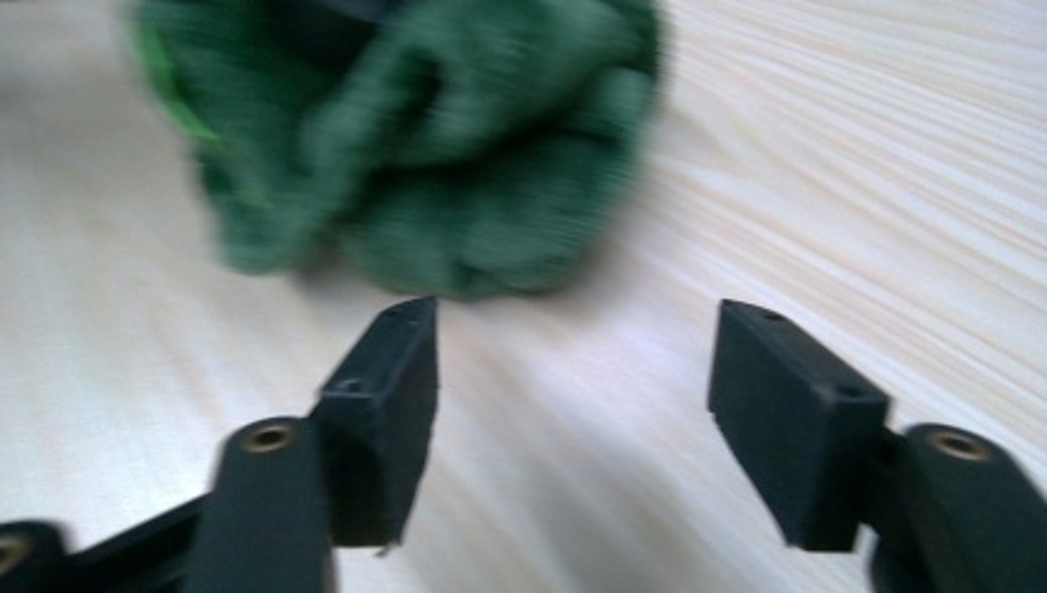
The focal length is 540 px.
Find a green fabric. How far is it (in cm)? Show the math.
Pixel: (440, 159)
Edges: (196, 149), (635, 149)
Span in pixels = 635 - 196 = 439 px
True span ≈ 11.5 cm
Distance from the camera = focal length · true span / span in pixels = 540 · 11.5 / 439 = 14.1 cm
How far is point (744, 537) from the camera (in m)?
0.120
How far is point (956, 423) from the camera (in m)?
0.130
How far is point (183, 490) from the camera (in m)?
0.134
